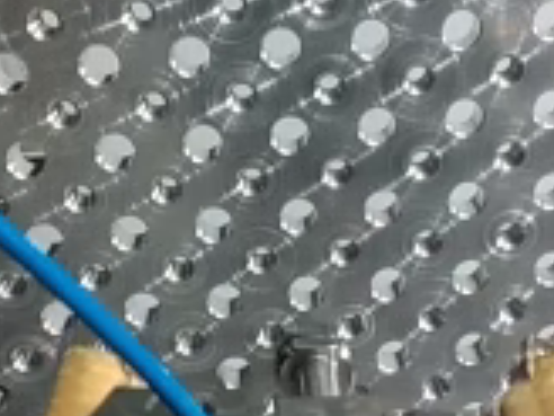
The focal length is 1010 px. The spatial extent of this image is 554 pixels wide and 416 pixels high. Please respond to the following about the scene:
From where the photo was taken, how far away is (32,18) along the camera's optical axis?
0.239 metres

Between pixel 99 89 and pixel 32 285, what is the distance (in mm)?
56

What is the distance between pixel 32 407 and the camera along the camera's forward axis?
0.276 m

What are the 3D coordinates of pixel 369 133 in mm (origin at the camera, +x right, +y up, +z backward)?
(23, 18, -251)

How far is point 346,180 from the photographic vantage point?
25.5 cm

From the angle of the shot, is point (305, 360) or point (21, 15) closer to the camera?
point (21, 15)

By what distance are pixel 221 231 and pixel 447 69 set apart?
7.0cm

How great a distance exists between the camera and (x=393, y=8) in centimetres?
23.9

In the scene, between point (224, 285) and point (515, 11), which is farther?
point (224, 285)

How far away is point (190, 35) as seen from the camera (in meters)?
0.241

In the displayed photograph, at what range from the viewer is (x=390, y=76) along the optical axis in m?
0.245

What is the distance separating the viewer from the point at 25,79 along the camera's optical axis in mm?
247

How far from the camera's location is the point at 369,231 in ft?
0.850

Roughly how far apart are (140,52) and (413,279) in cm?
9.0

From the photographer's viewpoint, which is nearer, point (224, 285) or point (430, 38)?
point (430, 38)

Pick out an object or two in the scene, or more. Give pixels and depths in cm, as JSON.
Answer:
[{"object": "small metal stub", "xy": [315, 366], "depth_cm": 25.8}]

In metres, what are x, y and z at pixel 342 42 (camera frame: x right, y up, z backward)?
(0.016, 0.039, -0.242)
